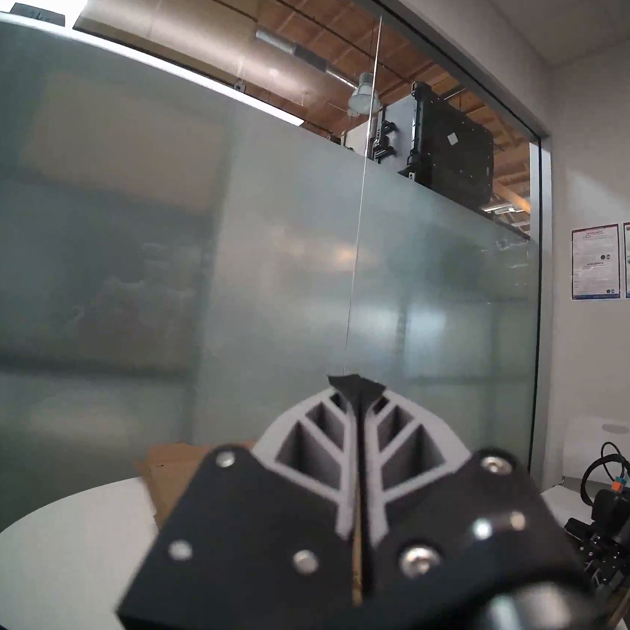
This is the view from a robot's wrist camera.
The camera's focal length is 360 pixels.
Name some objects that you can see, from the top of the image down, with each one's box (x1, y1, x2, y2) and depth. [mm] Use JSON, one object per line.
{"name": "paper sign", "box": [572, 225, 620, 300], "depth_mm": 1848}
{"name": "brown cardboard box", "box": [138, 443, 214, 528], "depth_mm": 736}

